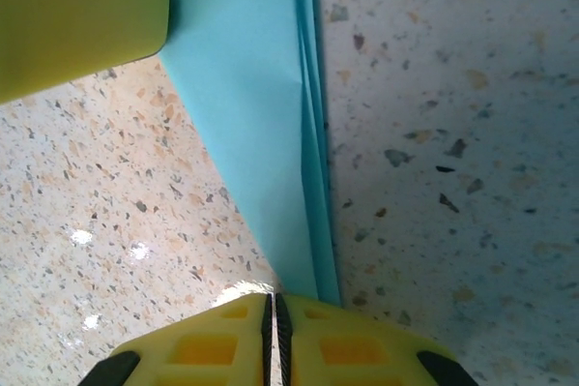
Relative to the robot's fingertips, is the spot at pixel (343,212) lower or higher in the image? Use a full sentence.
The spot at pixel (343,212) is higher in the image.
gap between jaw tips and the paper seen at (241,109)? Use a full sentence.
The gap between the jaw tips and the paper seen at (241,109) is about 5.0 cm.
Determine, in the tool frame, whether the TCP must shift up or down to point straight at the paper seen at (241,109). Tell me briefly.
Move the gripper up.
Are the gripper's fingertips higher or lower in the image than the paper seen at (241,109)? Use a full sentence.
The gripper's fingertips are lower in the image.
